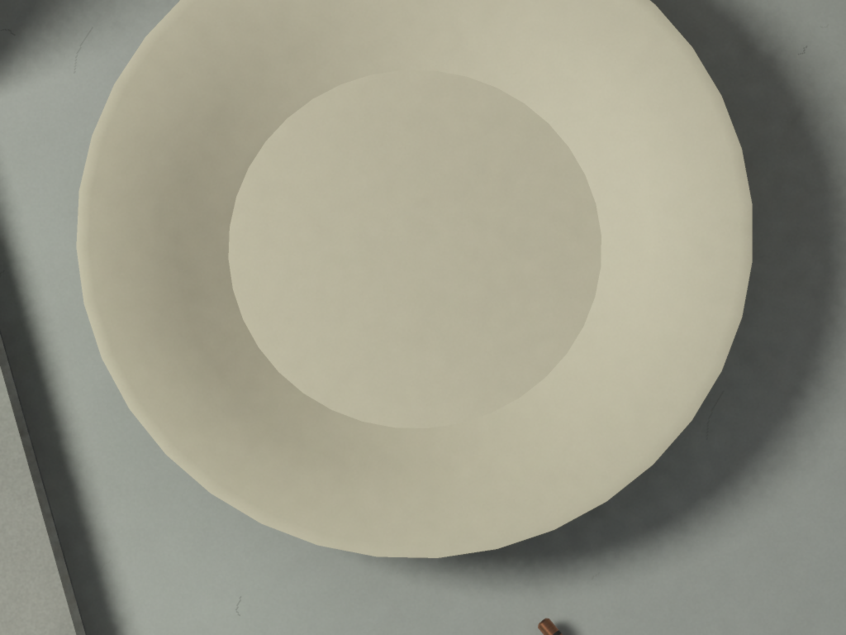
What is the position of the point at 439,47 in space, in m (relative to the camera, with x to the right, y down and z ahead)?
(0.004, -0.066, 0.889)

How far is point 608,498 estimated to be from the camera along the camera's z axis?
33.23 inches

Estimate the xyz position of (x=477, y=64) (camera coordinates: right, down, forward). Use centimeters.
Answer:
(1.3, -6.2, 88.9)

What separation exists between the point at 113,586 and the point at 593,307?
5.23 inches

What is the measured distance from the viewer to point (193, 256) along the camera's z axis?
2.866 feet

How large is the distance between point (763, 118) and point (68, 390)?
18.2cm

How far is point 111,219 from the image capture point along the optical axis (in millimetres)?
865

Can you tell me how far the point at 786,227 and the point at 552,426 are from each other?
78 millimetres

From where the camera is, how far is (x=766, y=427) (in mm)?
871

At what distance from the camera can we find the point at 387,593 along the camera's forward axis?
0.860 meters

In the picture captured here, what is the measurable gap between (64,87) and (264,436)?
0.344 ft

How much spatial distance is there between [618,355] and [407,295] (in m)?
0.053

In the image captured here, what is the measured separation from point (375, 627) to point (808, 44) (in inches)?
7.10

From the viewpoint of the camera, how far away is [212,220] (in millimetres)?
878

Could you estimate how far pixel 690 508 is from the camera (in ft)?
2.840

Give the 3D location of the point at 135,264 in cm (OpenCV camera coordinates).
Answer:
(-6.9, -1.3, 86.5)

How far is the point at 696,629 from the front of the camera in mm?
858

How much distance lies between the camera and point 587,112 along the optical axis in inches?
34.76
